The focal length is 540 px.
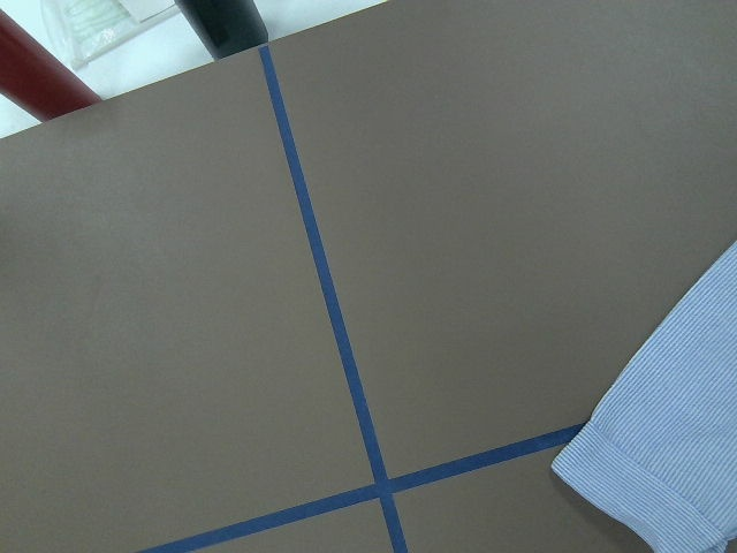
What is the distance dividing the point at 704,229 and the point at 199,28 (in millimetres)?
499

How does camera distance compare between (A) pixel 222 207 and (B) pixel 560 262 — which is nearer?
(B) pixel 560 262

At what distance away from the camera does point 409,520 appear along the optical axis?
386mm

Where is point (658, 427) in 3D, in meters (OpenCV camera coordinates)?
(0.202, 0.104, 0.374)

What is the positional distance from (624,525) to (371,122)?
36.3 cm

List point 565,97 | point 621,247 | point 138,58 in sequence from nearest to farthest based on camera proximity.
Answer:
point 621,247 → point 565,97 → point 138,58

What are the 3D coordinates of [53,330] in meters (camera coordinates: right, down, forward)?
(-0.272, 0.043, 0.460)

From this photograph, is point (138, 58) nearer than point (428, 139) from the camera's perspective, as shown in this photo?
No

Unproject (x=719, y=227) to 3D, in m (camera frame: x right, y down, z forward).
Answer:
(0.264, -0.039, 0.402)

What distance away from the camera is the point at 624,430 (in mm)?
380

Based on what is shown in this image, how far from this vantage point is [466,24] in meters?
0.471

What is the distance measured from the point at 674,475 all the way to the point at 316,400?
0.257 meters

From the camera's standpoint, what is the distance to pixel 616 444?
0.377 metres

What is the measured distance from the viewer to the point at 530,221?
1.390 ft

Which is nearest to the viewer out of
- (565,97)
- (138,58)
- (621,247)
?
(621,247)

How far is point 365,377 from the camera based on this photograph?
1.358 ft

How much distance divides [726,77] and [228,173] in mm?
418

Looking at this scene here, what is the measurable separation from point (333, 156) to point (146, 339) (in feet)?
0.721

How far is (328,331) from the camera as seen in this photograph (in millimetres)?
426

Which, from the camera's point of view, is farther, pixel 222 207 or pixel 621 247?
pixel 222 207

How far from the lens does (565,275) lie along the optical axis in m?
0.410

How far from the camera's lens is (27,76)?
519mm

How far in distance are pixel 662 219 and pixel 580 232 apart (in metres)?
0.061
